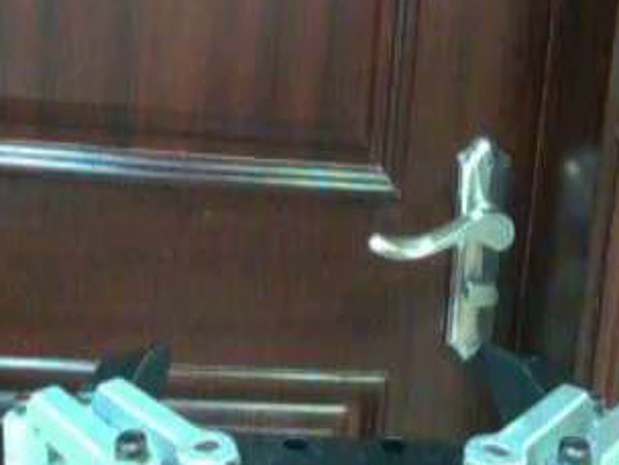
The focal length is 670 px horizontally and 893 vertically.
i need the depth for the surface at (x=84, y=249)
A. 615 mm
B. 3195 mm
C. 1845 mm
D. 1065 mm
A. 615 mm

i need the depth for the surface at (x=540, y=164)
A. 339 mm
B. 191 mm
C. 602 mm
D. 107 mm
C. 602 mm

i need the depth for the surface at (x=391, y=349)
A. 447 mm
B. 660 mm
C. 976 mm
B. 660 mm

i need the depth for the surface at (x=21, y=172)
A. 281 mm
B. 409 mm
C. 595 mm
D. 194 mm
C. 595 mm

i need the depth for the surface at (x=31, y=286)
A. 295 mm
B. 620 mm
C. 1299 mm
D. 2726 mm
B. 620 mm

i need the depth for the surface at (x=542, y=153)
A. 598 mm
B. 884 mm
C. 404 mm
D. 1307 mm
A. 598 mm

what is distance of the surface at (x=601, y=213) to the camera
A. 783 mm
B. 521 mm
B. 521 mm

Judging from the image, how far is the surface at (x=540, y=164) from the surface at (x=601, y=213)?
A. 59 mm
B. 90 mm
B. 90 mm

